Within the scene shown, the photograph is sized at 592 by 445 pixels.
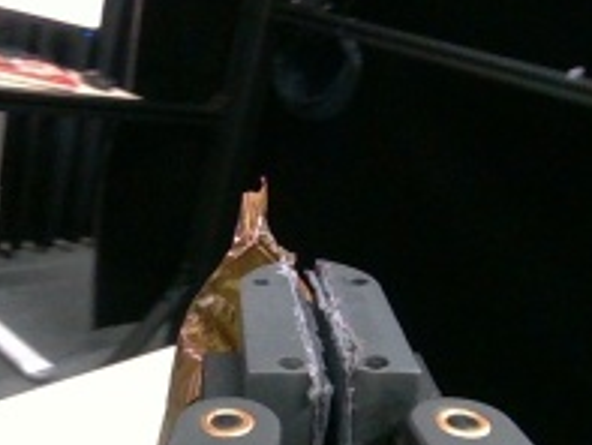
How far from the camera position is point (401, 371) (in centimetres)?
8.1

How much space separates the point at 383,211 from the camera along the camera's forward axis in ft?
4.891

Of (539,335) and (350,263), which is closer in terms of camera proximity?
(539,335)

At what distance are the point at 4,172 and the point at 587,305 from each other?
1.775 meters

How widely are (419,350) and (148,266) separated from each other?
0.694m

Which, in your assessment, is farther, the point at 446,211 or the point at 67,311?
the point at 67,311

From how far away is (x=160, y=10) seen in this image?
1.442 metres

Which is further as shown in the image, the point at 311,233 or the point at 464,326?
the point at 311,233

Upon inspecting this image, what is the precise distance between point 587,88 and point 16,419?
1075mm

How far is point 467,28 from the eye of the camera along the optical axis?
1.367 m

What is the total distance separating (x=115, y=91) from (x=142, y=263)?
425 millimetres

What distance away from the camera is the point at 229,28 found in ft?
5.006

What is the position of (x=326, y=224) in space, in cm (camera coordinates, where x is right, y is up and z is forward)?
(6.8, -0.6, 157.3)

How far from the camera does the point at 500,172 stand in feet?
4.413

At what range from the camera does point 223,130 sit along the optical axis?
157.6 centimetres

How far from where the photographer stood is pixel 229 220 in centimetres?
162.8

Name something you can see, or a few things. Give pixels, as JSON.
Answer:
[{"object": "crumpled foil packet", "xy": [229, 284]}]

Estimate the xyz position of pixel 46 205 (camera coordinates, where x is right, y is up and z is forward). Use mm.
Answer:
(-901, 60, 2305)
